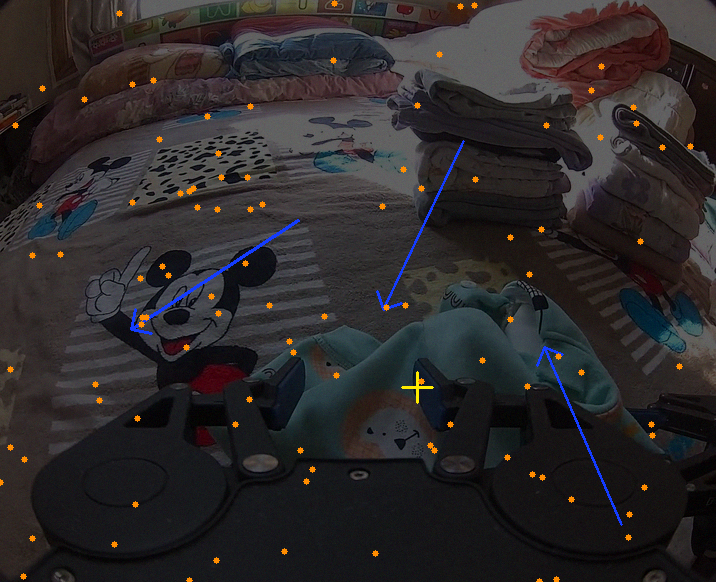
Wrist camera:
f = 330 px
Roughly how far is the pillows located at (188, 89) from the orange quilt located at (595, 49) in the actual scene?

1.22 m

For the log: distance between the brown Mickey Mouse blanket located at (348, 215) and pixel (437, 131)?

0.16 m

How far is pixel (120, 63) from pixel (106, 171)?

0.61 m

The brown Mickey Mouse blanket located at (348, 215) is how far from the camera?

0.43 m

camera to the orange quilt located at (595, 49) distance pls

0.55 m

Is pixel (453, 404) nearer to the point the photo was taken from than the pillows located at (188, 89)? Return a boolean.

True

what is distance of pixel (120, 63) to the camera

0.74 m

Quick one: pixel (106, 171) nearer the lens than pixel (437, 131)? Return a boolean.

False

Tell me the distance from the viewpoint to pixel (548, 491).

0.05 m

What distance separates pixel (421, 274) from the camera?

0.36 m

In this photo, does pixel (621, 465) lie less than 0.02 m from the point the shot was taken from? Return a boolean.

False

